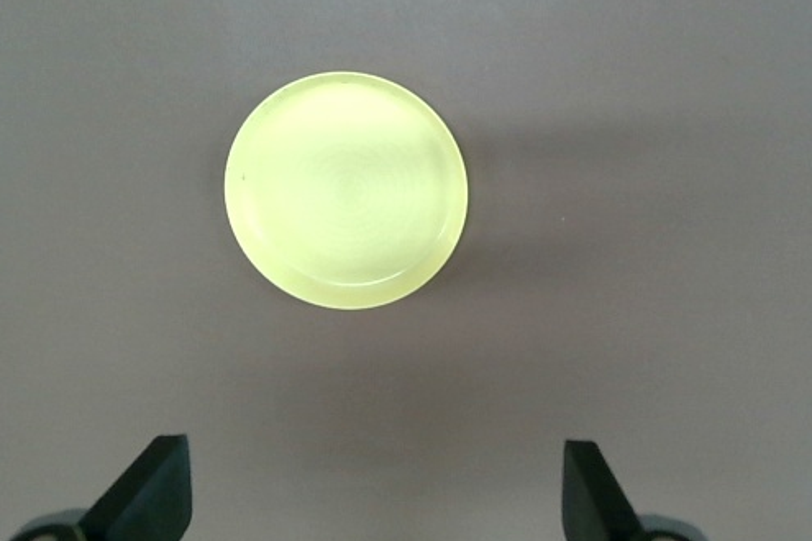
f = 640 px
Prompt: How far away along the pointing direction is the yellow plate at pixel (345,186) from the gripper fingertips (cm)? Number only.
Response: 34.1

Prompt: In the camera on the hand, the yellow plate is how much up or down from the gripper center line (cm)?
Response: up by 4.9

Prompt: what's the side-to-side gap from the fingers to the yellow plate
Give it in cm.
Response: left by 4.7

